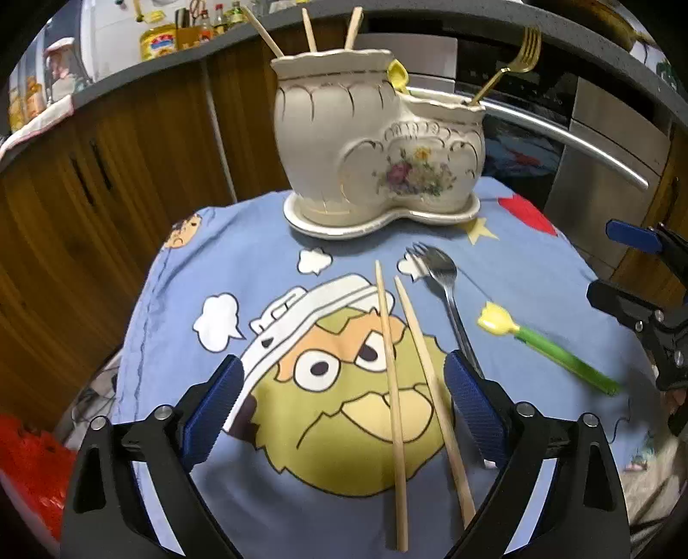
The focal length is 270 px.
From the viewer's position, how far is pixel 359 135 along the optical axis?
0.475 feet

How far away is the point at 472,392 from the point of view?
8.4cm

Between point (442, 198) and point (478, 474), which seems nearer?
point (478, 474)

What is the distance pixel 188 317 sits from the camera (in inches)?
6.63

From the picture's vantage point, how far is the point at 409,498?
94mm

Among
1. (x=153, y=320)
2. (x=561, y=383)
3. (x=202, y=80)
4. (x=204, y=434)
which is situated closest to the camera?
(x=204, y=434)

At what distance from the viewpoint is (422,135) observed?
16.1cm

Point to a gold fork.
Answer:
(528,64)

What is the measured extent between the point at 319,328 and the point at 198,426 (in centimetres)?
10.5

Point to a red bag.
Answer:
(25, 464)

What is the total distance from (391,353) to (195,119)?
0.810 metres

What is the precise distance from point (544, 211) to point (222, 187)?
0.886m

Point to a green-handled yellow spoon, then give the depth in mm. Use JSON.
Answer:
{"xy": [545, 344], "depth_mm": 141}

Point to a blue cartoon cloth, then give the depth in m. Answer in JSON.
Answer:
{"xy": [266, 301], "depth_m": 0.182}

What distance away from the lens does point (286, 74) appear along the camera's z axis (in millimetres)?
124

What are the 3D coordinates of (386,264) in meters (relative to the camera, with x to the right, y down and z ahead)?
(0.033, -0.015, 0.205)

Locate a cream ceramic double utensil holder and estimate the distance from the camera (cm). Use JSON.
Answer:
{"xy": [379, 142], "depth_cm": 15.2}

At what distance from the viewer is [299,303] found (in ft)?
0.590

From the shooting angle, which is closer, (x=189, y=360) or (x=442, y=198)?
(x=189, y=360)

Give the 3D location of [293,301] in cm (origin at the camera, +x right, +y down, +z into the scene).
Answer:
(-3.5, 1.2, 18.1)

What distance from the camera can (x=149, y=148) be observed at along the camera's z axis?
0.494 metres

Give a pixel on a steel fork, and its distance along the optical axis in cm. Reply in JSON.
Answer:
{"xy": [446, 296], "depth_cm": 16.8}

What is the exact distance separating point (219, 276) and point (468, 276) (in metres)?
0.196
